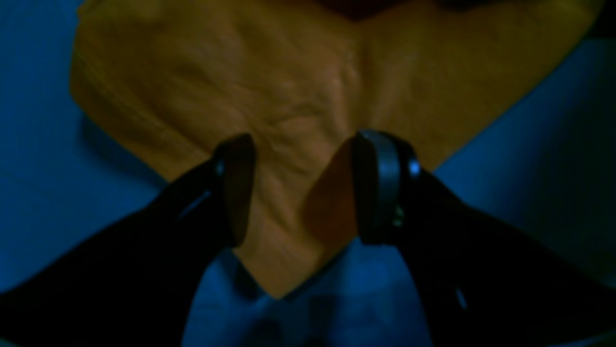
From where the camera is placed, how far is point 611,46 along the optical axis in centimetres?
8.6

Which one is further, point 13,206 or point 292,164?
point 13,206

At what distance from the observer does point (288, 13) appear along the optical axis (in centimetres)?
10.3

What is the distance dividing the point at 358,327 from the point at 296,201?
0.07 meters

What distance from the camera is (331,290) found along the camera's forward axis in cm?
13.0

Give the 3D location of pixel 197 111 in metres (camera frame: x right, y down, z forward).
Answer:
(-0.048, -0.027, 0.108)

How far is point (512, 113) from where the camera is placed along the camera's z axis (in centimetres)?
9.7

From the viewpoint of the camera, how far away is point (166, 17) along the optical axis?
0.10 meters

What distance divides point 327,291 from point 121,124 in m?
0.12

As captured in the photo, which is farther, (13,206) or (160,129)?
(13,206)

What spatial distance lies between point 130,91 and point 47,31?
0.07 metres

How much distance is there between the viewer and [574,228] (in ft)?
0.33

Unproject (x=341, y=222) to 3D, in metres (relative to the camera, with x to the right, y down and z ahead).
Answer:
(0.013, 0.021, 0.117)

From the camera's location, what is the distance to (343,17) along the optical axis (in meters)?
0.10

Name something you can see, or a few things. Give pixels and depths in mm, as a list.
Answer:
- t-shirt (269,110): 111 mm

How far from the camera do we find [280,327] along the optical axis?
0.463 feet

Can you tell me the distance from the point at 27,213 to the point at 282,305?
0.533 feet

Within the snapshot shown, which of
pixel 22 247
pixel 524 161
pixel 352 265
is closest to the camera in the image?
pixel 524 161
